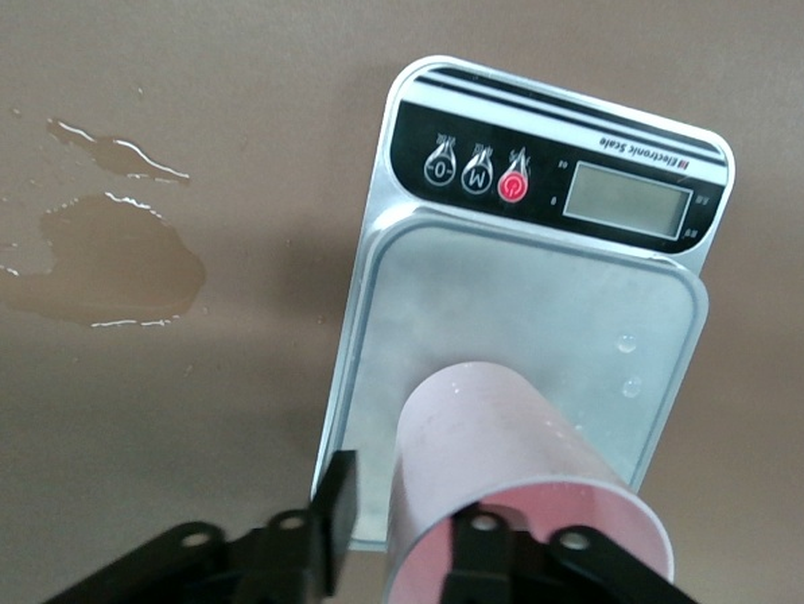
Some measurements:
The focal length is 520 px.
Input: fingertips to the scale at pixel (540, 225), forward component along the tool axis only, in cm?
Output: 4.5 cm
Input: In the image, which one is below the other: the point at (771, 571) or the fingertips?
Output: the point at (771, 571)
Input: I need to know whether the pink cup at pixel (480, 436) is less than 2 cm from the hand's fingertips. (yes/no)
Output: no
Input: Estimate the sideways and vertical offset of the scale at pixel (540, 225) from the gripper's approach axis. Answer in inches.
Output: 2.0 in right; 3.2 in up
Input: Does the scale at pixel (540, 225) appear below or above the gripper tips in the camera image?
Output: above
